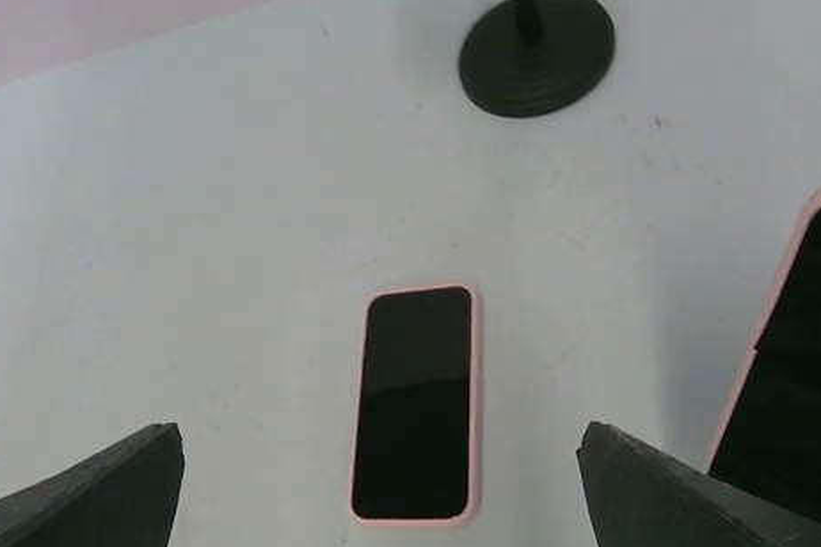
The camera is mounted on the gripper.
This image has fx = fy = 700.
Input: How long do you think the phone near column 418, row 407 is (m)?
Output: 0.146 metres
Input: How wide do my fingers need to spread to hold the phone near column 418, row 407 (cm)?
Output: 7.3 centimetres
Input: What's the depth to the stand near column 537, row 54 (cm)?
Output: 48.5 centimetres
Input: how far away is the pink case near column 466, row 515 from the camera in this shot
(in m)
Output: 0.380 metres
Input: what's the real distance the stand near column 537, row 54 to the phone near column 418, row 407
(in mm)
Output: 269 millimetres
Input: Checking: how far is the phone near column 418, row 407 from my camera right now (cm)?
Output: 41.0 centimetres
